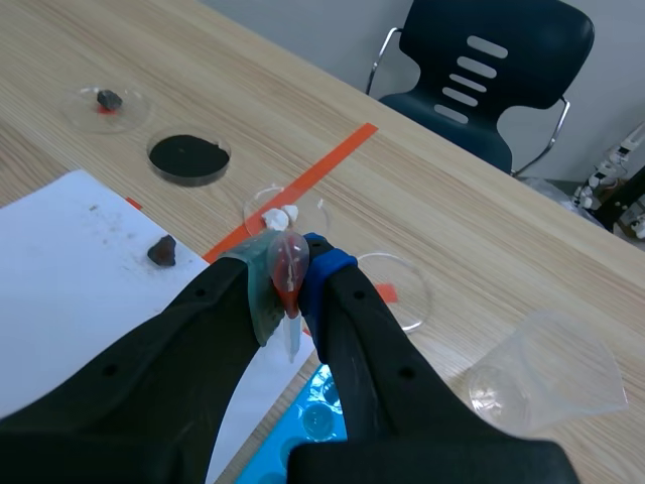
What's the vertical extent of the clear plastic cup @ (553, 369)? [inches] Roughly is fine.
4
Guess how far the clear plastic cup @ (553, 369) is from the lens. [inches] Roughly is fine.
12
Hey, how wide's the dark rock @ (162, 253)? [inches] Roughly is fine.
1
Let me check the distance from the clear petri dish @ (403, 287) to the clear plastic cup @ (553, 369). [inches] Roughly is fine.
6
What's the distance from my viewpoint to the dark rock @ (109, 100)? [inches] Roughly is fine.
18
